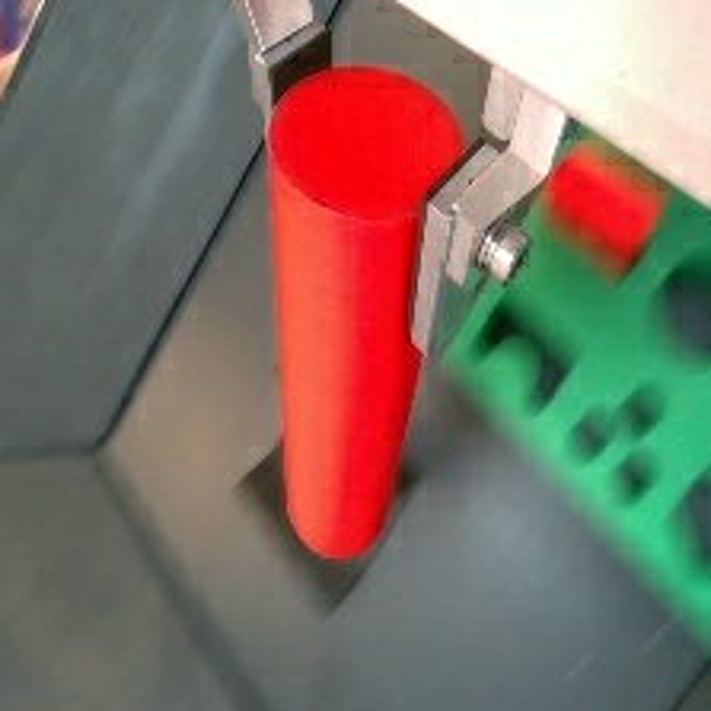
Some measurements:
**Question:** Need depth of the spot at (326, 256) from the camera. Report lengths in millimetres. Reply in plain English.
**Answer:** In camera coordinates, the spot at (326, 256) has a depth of 117 mm.

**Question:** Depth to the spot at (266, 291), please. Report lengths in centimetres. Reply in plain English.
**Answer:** The camera sees the spot at (266, 291) at a depth of 50.0 cm.

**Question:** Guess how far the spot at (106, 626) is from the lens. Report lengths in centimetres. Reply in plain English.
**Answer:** From the lens, the spot at (106, 626) is about 46.9 cm away.

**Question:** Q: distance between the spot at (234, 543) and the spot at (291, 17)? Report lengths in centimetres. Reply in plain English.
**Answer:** Measured in 3D, the distance from the spot at (234, 543) to the spot at (291, 17) is 42.4 cm.

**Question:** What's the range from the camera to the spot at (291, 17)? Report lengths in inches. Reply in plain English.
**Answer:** From where the picture was taken, the spot at (291, 17) is about 5.1 in away.

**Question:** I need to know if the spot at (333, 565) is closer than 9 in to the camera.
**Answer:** no

